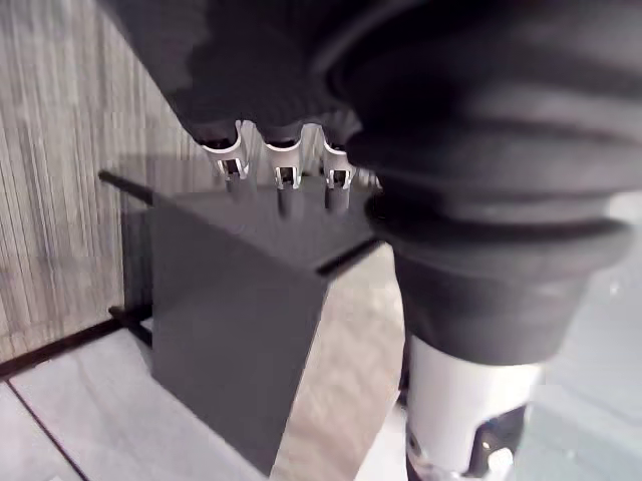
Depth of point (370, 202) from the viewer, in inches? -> ~3.1 in
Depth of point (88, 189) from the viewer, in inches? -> ~26.7 in
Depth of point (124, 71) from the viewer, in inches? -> ~25.2 in
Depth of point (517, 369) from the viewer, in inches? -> ~2.6 in
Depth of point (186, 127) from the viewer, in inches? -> ~4.0 in
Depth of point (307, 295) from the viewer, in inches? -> ~16.7 in
